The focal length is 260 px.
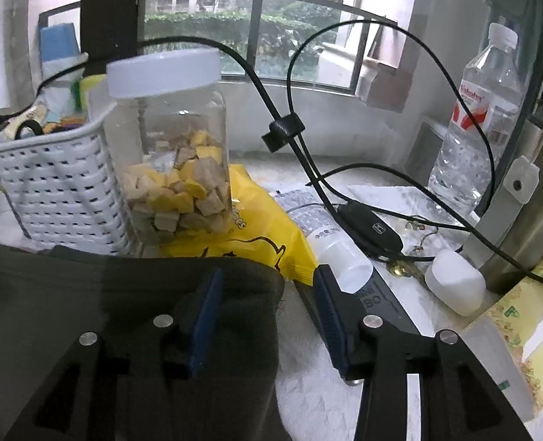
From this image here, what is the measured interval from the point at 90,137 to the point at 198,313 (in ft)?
0.342

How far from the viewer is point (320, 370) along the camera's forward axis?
0.455 feet

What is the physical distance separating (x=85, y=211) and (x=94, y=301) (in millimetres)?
57

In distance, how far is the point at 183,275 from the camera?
0.465 feet

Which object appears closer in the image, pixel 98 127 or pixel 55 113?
pixel 98 127

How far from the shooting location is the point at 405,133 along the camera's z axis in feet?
5.496

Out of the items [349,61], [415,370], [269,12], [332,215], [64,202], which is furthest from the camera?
[349,61]

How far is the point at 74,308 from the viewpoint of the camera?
0.128m

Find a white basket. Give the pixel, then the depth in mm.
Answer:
(57, 188), 116 mm

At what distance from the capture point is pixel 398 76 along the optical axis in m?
1.471

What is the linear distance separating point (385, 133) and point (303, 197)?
1743 millimetres

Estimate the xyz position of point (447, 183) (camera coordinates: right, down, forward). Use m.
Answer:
(0.184, -0.036, 0.228)

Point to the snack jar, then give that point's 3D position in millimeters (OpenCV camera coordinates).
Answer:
[177,145], at (-48, -38, 124)

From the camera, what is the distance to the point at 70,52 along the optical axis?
0.384 feet

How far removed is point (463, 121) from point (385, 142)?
1.689 meters

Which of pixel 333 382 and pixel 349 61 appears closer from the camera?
pixel 333 382

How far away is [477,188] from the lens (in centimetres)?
18.5

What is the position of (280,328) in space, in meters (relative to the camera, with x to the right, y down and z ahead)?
(0.006, 0.069, 0.159)

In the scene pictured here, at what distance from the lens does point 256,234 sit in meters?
0.159
